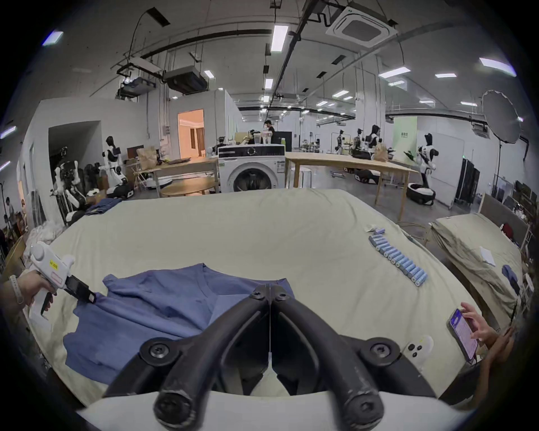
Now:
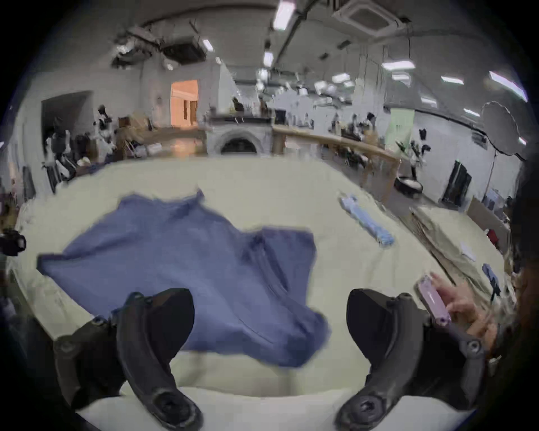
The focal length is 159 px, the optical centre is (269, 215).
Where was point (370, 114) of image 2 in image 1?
[375, 127]
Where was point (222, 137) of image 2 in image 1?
[235, 170]
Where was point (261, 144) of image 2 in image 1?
[275, 174]
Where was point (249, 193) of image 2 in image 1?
[276, 243]
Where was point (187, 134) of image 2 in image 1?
[198, 166]
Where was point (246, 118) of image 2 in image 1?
[257, 148]
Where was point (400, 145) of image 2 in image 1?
[408, 154]
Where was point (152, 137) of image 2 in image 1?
[162, 169]
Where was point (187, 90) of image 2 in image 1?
[193, 119]
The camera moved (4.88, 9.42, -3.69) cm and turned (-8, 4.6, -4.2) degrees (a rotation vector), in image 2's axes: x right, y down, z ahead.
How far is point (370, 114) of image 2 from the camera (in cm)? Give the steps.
Match in image 1: (375, 127)
Lens distortion: too large to triangulate
Depth by eye ≈ 299.8 cm
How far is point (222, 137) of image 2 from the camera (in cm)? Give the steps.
Match in image 1: (235, 170)
Lens distortion: too large to triangulate
Depth by eye ≈ 127.3 cm
